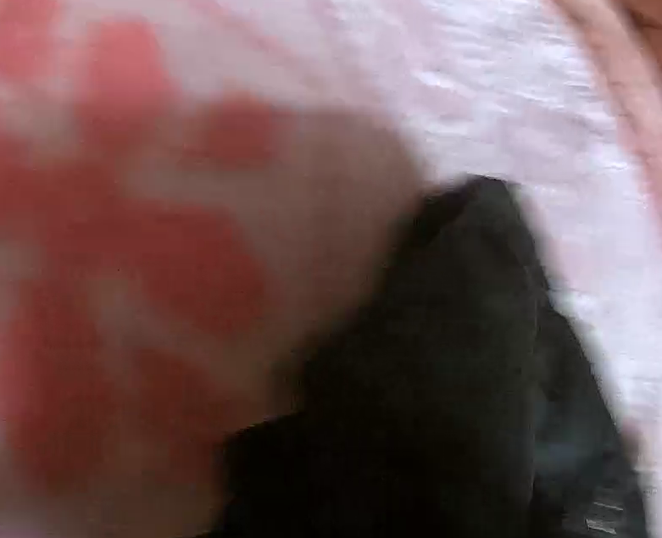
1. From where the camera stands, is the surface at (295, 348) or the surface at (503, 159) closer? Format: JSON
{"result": "surface at (295, 348)"}
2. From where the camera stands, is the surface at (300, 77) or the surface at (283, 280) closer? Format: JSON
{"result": "surface at (283, 280)"}
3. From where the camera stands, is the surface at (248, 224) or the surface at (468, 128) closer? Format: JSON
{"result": "surface at (248, 224)"}
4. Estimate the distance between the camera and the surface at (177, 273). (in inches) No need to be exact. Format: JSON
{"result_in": 4}
